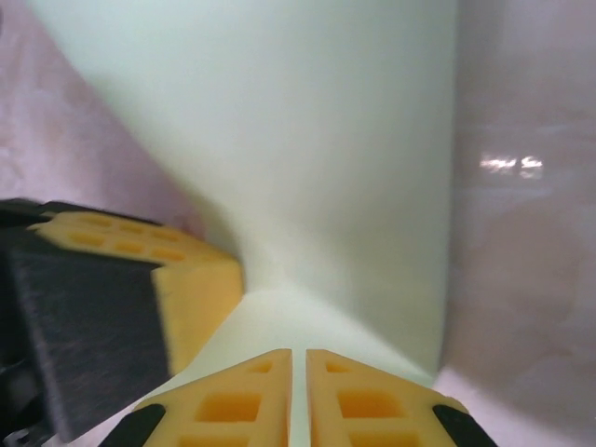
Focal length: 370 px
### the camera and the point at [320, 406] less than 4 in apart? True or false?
true

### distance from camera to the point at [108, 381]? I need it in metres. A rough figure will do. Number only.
0.09

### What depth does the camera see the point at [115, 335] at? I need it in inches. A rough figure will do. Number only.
4

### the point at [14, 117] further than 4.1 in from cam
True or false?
true

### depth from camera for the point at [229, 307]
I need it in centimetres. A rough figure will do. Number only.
13

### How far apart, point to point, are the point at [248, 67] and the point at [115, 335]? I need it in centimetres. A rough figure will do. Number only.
9

